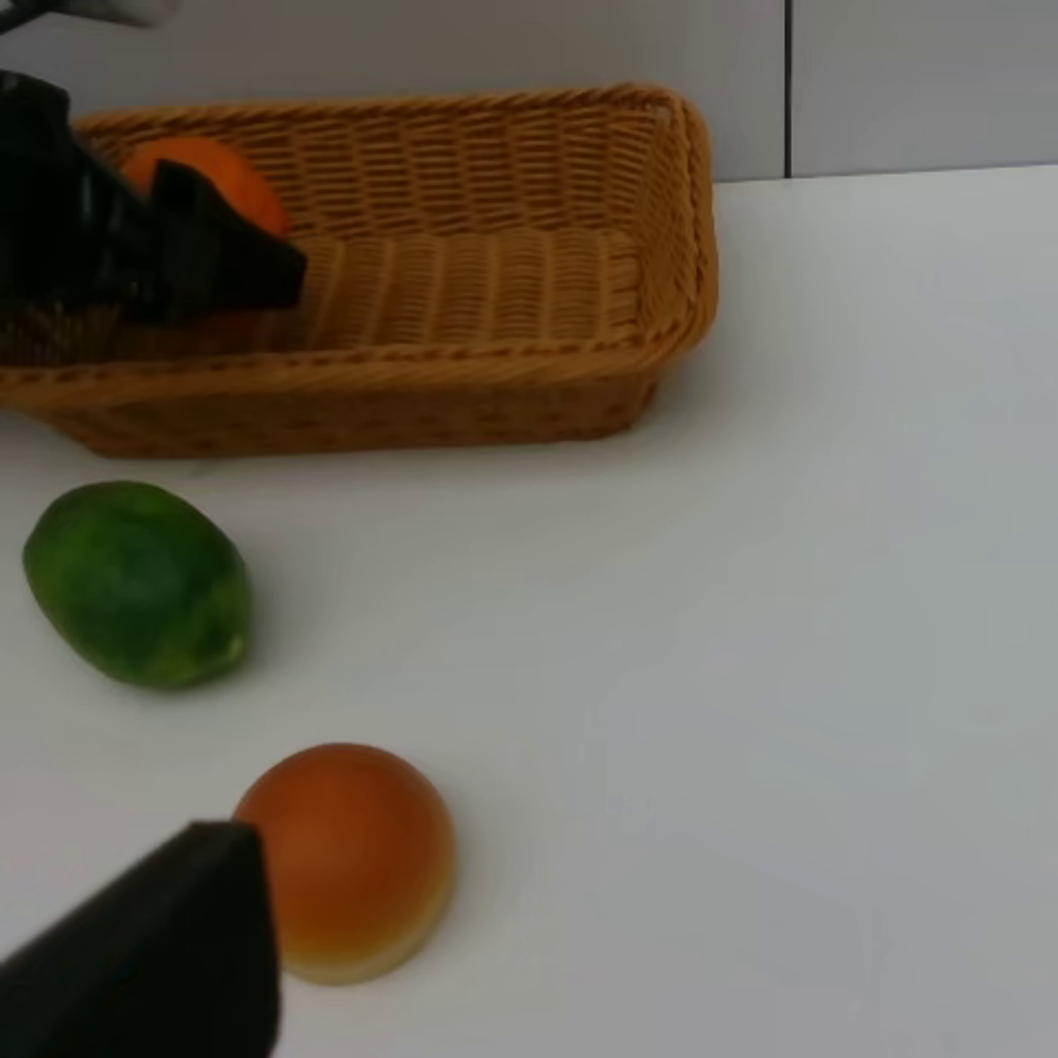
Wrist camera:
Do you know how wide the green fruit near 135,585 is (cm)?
8
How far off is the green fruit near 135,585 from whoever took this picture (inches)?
17
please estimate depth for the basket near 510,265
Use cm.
64
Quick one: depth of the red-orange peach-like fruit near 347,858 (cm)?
37
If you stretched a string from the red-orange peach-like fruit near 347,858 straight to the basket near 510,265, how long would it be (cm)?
34
